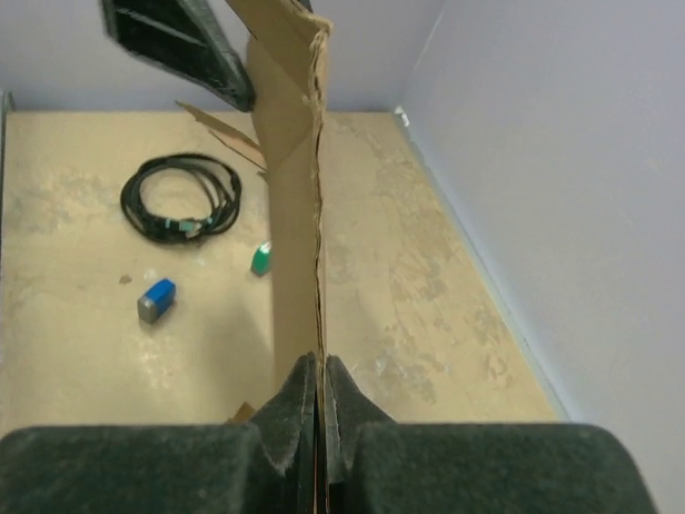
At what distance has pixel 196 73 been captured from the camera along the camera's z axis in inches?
9.77

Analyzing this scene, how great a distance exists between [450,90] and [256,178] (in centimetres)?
40.3

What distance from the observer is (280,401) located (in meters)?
0.10

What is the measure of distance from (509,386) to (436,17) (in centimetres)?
67.6

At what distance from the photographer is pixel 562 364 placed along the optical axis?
738mm

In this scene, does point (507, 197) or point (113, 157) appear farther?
point (507, 197)

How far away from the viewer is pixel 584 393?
0.71m

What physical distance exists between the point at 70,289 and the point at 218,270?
19.2cm

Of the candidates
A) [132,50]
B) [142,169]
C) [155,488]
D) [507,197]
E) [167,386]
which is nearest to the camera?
[155,488]

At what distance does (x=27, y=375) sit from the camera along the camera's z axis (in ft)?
1.76

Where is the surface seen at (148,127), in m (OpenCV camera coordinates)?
(-0.331, -0.221, 0.813)

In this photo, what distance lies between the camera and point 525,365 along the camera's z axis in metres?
0.75

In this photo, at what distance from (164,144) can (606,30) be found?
26.40 inches

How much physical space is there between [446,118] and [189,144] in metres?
0.48

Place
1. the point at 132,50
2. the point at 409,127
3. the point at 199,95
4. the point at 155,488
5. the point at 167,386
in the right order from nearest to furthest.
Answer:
the point at 155,488 < the point at 132,50 < the point at 167,386 < the point at 199,95 < the point at 409,127

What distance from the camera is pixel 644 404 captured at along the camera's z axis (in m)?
0.63

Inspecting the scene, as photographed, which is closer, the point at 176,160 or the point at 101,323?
the point at 101,323

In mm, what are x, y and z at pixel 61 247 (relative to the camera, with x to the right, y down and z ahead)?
(-382, -13, 641)

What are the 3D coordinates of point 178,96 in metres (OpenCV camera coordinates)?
(-0.294, -0.288, 0.857)

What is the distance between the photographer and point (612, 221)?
65.1cm

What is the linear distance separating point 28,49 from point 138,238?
34.4 centimetres

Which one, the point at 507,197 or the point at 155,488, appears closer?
the point at 155,488

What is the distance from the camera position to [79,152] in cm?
74.0
